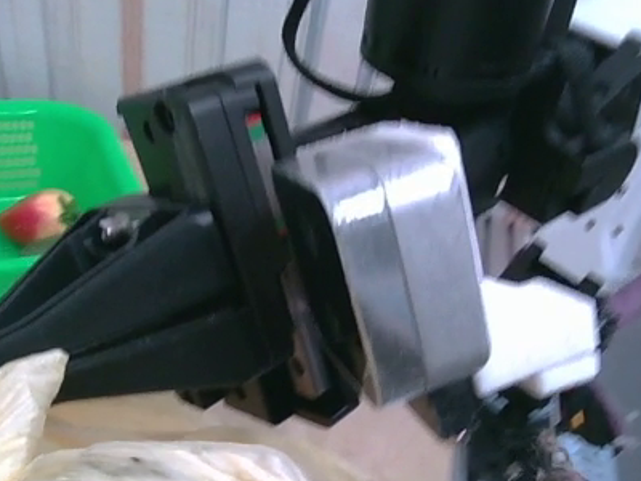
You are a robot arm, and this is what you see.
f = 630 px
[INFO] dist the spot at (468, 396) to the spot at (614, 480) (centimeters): 45.3
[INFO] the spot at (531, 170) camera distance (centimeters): 24.4
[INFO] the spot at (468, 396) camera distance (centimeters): 12.0
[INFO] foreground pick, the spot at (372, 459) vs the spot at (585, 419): spot at (372, 459)
